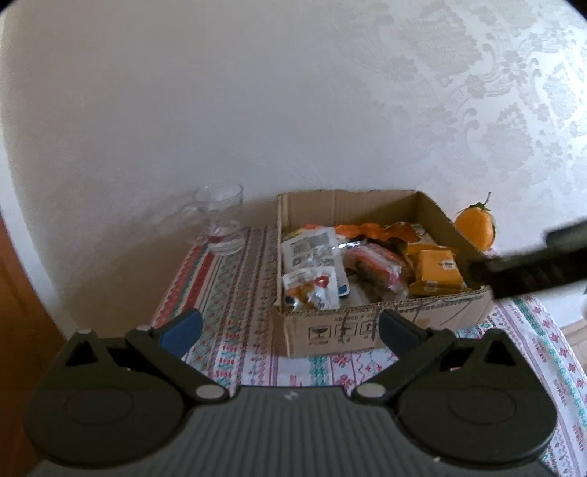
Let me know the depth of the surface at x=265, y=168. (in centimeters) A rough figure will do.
43 centimeters.
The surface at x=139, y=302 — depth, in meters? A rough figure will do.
0.58 meters.
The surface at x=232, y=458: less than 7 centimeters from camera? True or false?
True.
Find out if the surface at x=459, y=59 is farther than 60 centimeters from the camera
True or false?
False.
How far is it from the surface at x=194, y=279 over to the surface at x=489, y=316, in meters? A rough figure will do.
0.41 meters.
